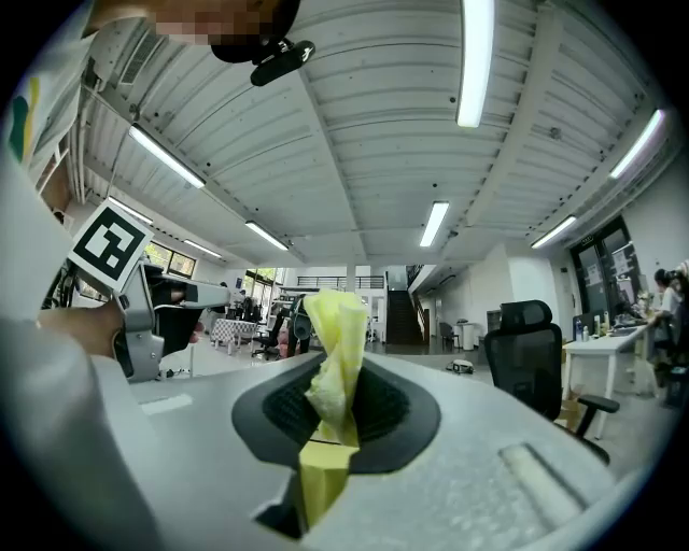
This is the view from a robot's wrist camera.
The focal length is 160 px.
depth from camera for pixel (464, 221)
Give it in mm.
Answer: 2330 mm
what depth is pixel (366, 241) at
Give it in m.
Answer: 3.521 m
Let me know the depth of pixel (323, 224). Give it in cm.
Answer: 298.1 cm
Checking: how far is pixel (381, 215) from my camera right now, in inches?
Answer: 102.9 in
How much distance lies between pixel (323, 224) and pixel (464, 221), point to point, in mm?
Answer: 2542 mm
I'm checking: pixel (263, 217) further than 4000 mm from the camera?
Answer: no
